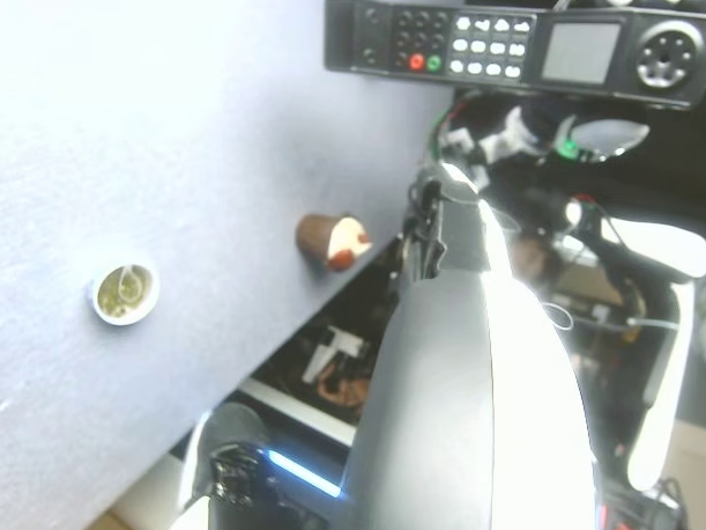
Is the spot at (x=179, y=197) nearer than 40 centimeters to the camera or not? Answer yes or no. Yes.
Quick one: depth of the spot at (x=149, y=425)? 31.8 centimeters.
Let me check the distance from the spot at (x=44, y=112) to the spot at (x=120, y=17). 6.1 centimeters.
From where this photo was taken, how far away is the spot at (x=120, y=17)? 20.3 centimeters.
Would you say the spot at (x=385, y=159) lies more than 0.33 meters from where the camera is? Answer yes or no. Yes.
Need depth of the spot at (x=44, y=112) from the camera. 19.0 centimeters.
